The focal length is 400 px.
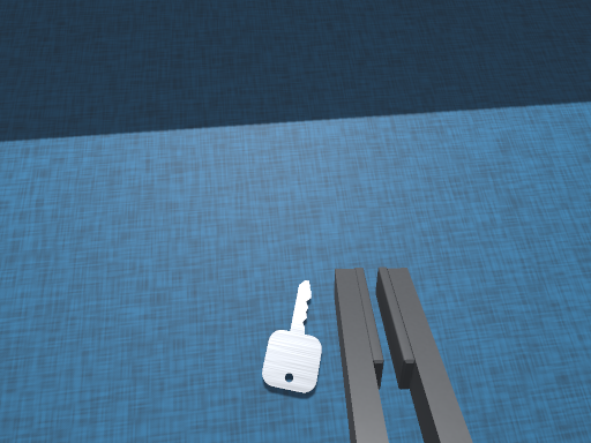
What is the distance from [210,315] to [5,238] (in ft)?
0.380

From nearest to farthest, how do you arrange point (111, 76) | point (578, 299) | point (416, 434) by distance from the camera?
point (416, 434) < point (578, 299) < point (111, 76)

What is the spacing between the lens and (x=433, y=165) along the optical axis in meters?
0.237

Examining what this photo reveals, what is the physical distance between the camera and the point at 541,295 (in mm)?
210

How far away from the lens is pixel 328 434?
0.594 ft

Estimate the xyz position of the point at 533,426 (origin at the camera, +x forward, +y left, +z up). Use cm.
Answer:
(18.6, -11.0, -9.4)

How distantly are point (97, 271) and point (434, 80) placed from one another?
0.758 feet

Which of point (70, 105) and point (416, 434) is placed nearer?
point (416, 434)

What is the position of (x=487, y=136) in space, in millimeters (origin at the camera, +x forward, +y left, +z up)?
(246, -117, 52)

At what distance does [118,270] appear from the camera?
206 mm

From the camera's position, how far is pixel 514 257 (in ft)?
0.712

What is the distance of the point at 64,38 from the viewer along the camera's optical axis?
0.860 ft

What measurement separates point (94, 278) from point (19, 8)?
0.664ft

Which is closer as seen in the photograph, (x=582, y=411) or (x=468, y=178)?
(x=582, y=411)

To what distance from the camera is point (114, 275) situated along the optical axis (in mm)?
205

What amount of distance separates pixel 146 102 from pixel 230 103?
0.051 meters

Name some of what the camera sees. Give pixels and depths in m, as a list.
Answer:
- key [293, 351]: 0.191 m

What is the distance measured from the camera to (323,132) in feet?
0.796
